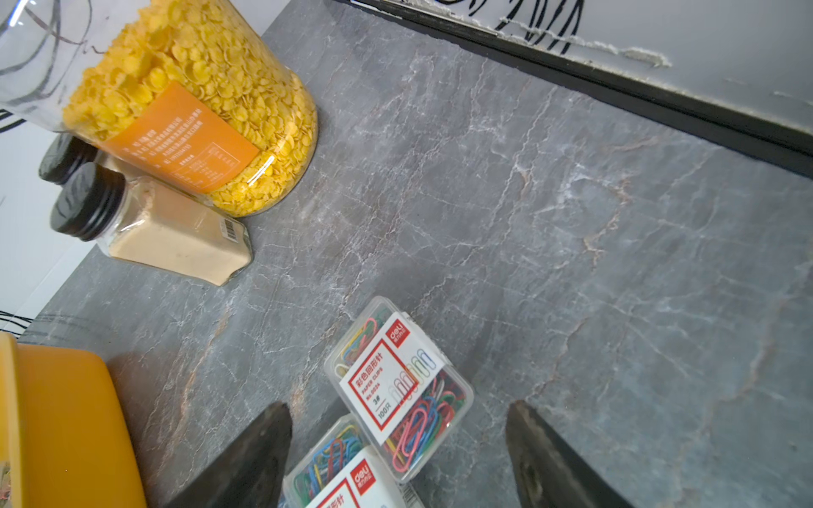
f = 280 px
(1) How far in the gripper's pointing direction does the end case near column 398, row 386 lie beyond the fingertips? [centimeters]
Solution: The end case near column 398, row 386: 3.3 cm.
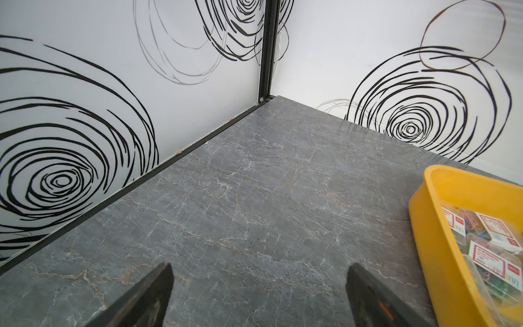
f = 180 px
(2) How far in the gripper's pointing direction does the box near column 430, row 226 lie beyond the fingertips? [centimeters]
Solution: The box near column 430, row 226: 10.9 cm.
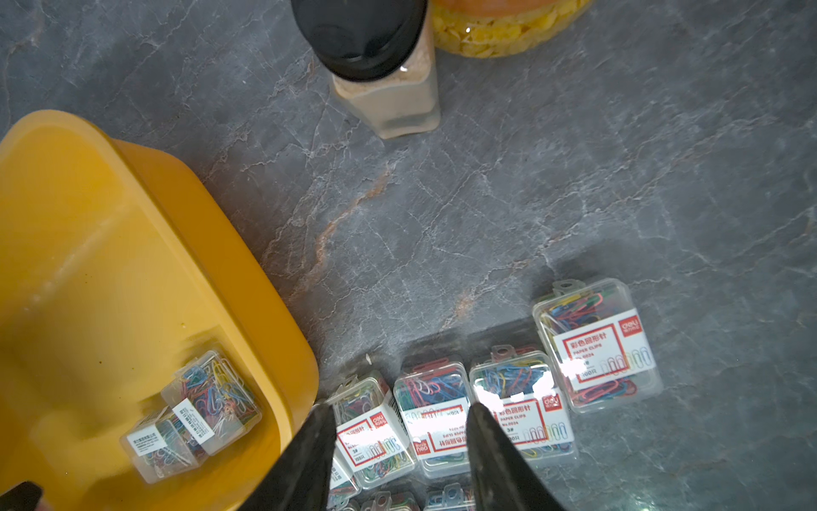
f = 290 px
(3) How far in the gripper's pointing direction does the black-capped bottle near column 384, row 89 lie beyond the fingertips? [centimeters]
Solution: The black-capped bottle near column 384, row 89: 6.6 cm.
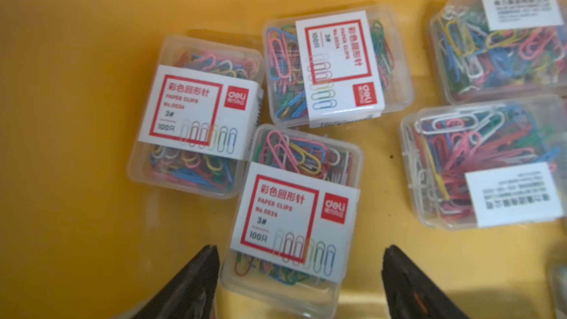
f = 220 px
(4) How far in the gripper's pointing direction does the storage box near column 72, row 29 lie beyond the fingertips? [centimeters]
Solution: The storage box near column 72, row 29: 2.9 cm.
